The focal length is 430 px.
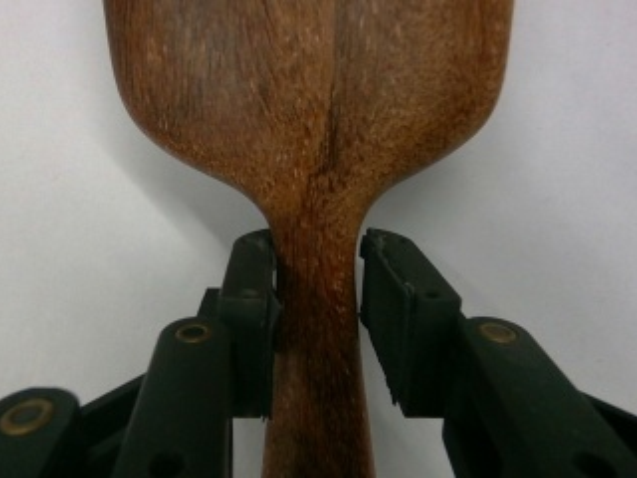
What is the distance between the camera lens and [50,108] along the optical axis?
10.8cm

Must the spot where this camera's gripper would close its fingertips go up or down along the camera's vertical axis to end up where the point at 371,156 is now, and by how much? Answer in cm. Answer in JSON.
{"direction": "up", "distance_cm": 2.0}

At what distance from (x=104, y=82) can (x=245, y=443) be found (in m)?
0.098

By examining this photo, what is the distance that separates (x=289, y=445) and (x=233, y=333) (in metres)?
0.029

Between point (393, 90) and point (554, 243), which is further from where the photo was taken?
point (554, 243)

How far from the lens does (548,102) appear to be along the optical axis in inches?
4.98

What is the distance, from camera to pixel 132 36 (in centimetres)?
6.8

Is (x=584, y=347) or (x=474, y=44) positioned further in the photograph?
(x=584, y=347)

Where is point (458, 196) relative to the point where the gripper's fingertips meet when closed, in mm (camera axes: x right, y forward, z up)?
(39, 10, 18)

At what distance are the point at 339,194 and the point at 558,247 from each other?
0.083 metres

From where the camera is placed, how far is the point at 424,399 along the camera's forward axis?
0.075m

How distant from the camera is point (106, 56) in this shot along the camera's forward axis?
0.110m

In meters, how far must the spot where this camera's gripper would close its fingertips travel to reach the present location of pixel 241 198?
0.026

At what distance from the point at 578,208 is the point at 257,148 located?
100 millimetres

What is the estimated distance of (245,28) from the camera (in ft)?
0.217

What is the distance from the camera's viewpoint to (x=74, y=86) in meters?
0.109

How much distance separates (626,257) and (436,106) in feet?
0.300

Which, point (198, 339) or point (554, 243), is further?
point (554, 243)

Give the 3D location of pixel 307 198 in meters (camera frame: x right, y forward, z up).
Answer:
(-0.002, 0.073, 0.007)

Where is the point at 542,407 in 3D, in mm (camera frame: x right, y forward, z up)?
(27, 55, -21)

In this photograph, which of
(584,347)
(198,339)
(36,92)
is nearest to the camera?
(198,339)

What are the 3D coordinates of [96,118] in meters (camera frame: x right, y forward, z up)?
(-0.059, 0.110, 0.032)

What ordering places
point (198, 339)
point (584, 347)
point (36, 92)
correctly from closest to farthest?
point (198, 339) → point (36, 92) → point (584, 347)

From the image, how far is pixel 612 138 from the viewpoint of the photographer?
12.9 cm

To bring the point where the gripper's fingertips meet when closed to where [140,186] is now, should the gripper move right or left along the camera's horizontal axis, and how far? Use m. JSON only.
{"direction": "left", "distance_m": 0.046}

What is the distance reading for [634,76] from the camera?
13.0cm
